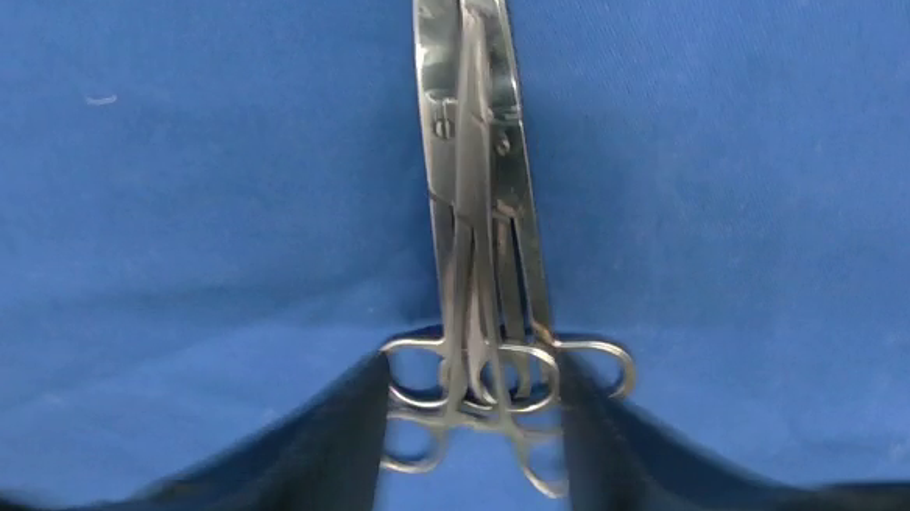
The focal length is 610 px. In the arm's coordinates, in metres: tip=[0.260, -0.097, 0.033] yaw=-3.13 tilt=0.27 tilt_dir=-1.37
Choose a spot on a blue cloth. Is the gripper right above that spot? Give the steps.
Blue cloth: at (759, 61)
Going straight down, the gripper lands at: (479, 322)
Gap right in the picture: about 0.058 m
Gap up in the picture: about 0.069 m
Picture right, in the arm's axes = (cos(yaw), sin(yaw)) = (cos(-3.13), sin(-3.13)) = (-1.000, -0.012)
Picture up, in the arm's axes = (-sin(yaw), cos(yaw)) = (0.012, -1.000)
Move = gap right * picture right + gap up * picture up = 0.058 * (-1.000, -0.012) + 0.069 * (0.012, -1.000) = (-0.057, -0.070) m
Target = tip + move = (0.260, -0.097) + (-0.057, -0.070) = (0.203, -0.167) m
Distance to move = sqrt((-0.057)^2 + (-0.070)^2) = 0.090 m
Lined up (within 0.02 m)? 0.090 >= 0.02, so no
